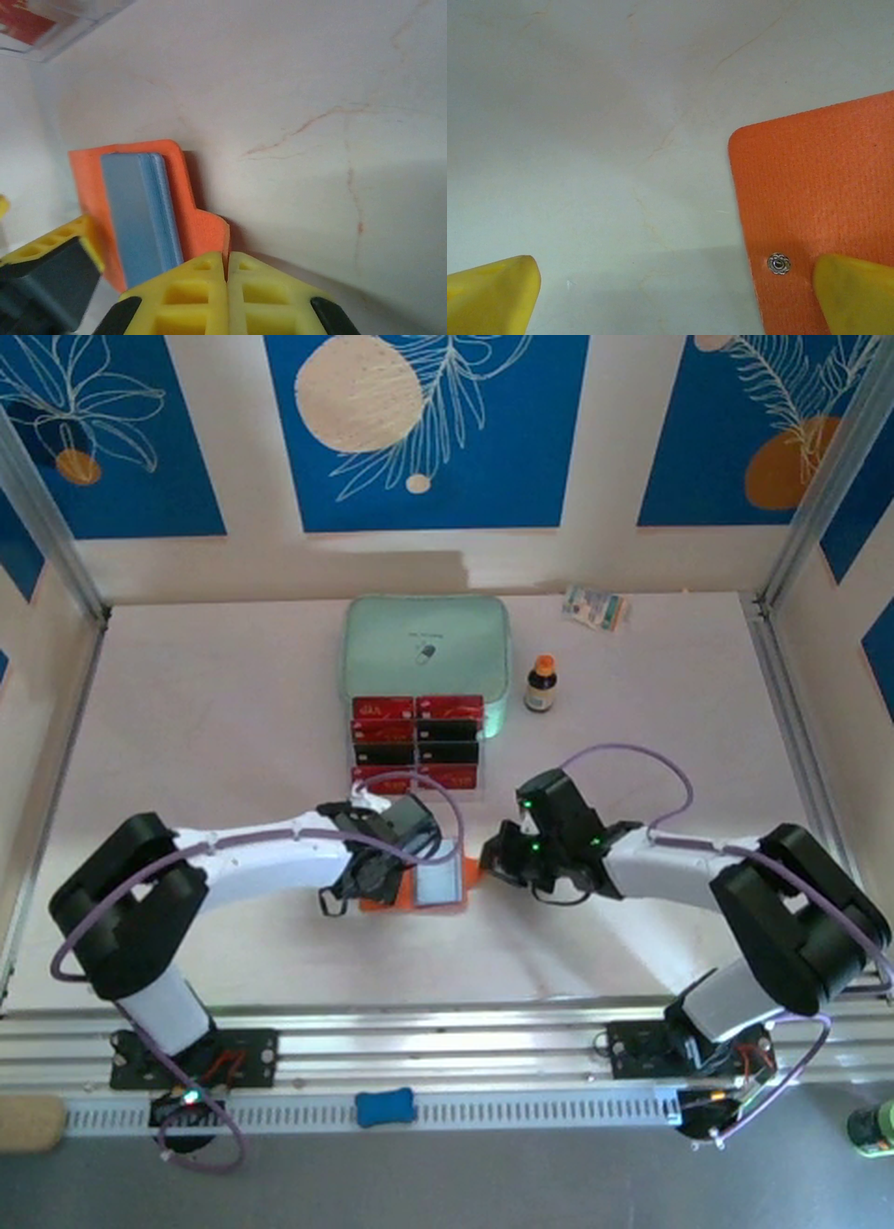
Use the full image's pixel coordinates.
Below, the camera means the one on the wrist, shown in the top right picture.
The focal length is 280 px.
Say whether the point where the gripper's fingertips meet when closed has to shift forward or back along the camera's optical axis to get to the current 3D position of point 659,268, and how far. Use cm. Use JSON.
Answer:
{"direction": "forward", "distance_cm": 2.7}

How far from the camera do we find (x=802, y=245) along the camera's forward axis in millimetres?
97

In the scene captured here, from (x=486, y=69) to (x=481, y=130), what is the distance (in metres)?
0.034

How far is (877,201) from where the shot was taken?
0.289 feet

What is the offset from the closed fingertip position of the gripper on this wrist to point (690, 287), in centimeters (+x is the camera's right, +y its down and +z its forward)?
(0.7, 1.6, 2.2)

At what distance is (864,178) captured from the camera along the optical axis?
89 millimetres

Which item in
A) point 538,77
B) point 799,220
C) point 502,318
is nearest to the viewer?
point 502,318

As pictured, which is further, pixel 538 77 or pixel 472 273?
pixel 538 77

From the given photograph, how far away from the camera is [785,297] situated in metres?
0.101

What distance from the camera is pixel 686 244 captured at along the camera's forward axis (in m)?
0.115

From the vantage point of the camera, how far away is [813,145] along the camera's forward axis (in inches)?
3.71

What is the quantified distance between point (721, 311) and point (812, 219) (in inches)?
2.08

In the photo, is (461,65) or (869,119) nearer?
(869,119)

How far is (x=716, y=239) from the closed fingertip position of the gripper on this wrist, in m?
0.024

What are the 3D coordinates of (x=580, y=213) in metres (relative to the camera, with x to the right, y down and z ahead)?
(-0.044, 0.023, 0.133)

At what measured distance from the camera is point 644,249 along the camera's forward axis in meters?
0.122

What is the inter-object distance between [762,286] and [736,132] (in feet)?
0.194

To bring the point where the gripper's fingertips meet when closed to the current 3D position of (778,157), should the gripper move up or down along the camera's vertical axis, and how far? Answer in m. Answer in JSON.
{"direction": "up", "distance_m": 0.038}

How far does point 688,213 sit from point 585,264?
2.39 inches

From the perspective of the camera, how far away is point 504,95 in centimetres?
14.5

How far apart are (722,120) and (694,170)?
0.022m

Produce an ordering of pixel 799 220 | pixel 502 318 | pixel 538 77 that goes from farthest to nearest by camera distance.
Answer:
pixel 538 77 → pixel 799 220 → pixel 502 318

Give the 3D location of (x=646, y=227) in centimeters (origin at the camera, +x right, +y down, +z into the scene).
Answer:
(-1.1, 2.6, 12.1)

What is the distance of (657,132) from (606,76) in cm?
3.6

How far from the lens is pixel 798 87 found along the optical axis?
9.5cm

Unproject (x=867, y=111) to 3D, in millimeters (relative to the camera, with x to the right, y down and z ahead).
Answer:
(64, -18, 88)
